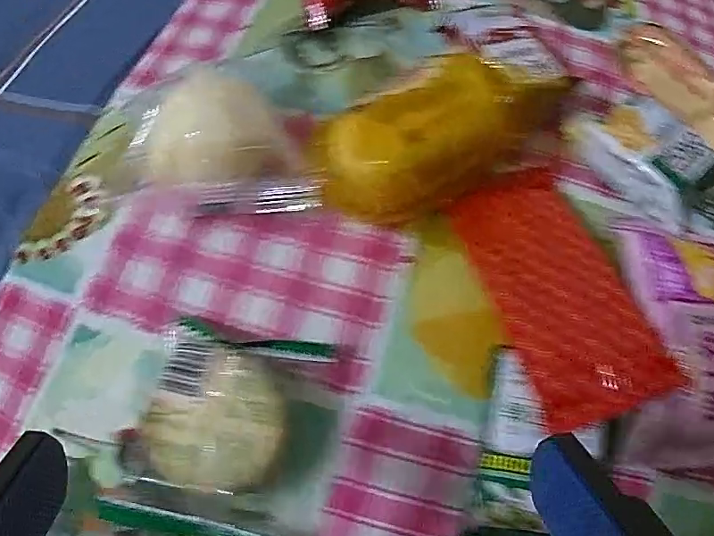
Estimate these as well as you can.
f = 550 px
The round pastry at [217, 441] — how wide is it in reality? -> 3.5 centimeters.
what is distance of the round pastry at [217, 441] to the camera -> 17.0 centimeters.
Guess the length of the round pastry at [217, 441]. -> 4.9 centimeters.
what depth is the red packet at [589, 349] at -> 16.4 centimeters.
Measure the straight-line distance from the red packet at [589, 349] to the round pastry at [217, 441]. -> 12.7 centimeters.
